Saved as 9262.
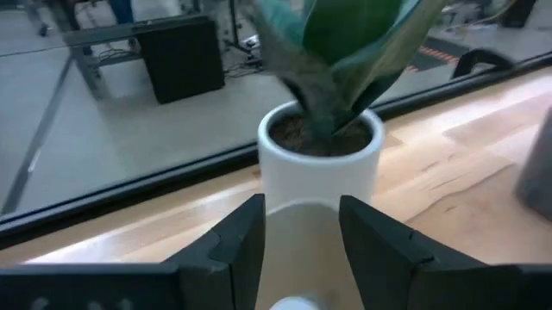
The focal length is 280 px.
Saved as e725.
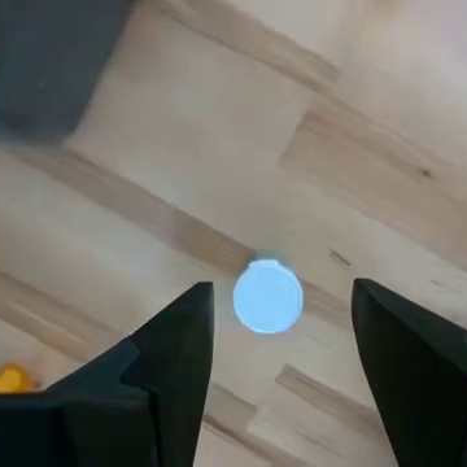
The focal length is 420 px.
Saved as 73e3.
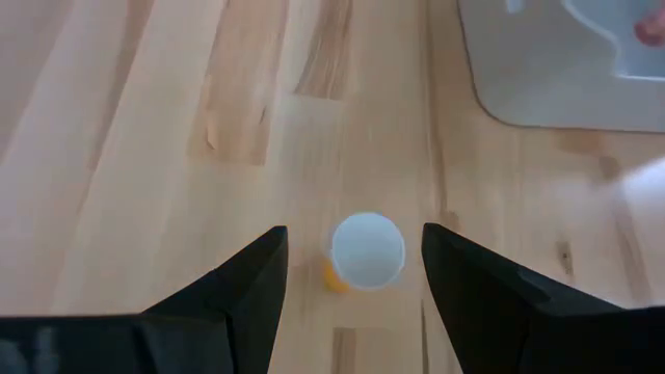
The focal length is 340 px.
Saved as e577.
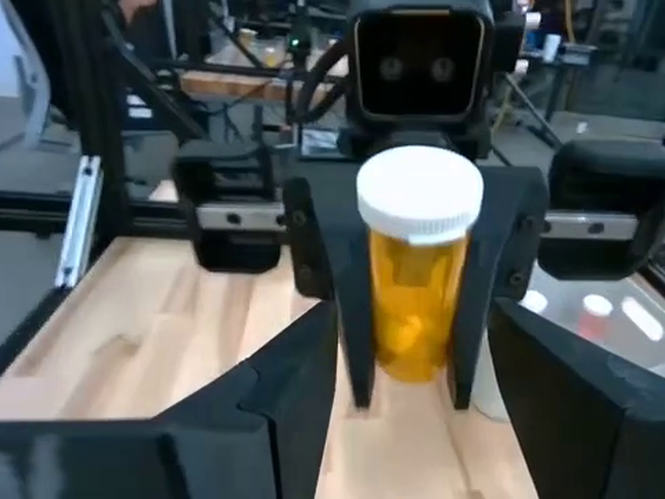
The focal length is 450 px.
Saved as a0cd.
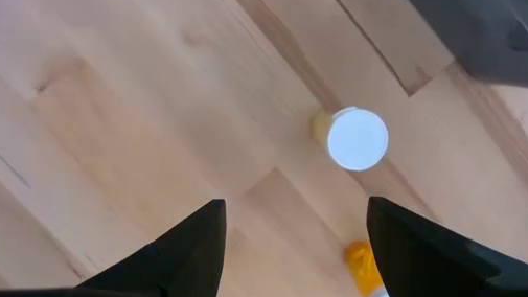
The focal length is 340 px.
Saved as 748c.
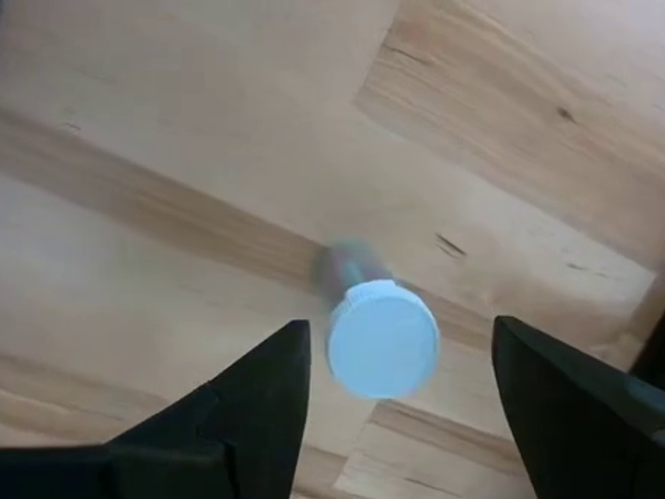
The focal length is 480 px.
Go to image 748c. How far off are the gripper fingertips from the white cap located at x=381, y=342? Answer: Around 8 mm, I'd say.
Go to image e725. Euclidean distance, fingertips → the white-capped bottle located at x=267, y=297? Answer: Approximately 45 mm.
